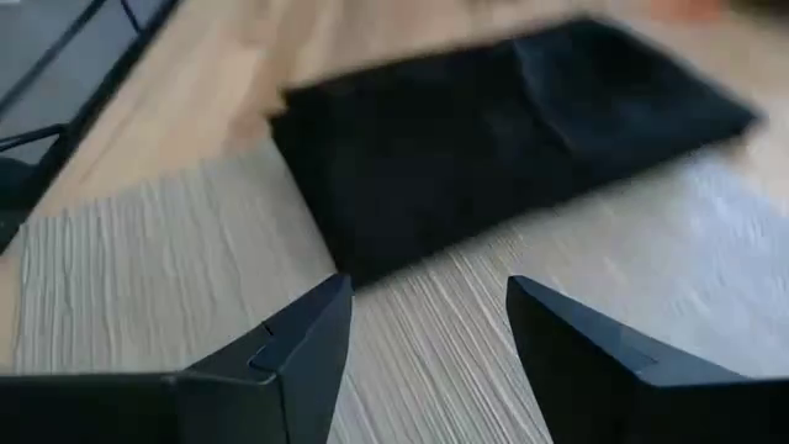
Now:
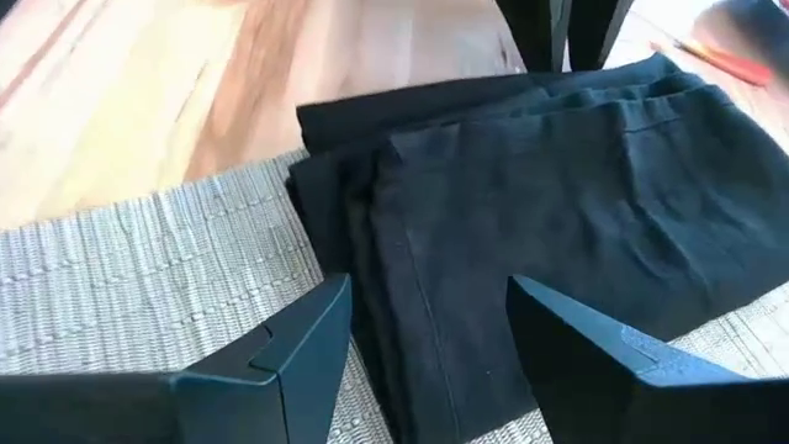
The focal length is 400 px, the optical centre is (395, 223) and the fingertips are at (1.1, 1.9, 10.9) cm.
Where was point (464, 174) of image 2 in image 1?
[389, 109]
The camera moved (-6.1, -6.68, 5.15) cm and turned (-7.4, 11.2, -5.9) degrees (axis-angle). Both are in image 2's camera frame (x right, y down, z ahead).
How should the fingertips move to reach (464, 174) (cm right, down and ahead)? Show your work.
Same point in image 1: (389, 109)
Lens distortion: small
Without the rotation = (389, 109) rotated by (7.4, -11.2, 5.9) degrees = (323, 43)
Parallax in x = 323 - 464 = -141 px
Pixels from centre = 323 - 395 = -72 px
Depth = (focal length × move right - pixels from centre × move ahead) / parallax = (400 × (-6.1) - (-72) × 5.15) / (-141) = (-2440 - (-370.8)) / (-141) = -2069.2 / (-141) = 14.7 cm
Right of the camera = (x - centre x) × depth / focal length = (464 - 395) × 14.7 / 400 = 2.5 cm
Down from the camera = (y - centre y) × depth / focal length = (174 - 223) × 14.7 / 400 = -1.8 cm
Offset = (right, down, depth) - fingertips = (2.5, -1.8, 14.7) - (1.1, 1.9, 10.9) = (1.4, -3.7, 3.8) cm
Would closing now pinch that exact spot? no
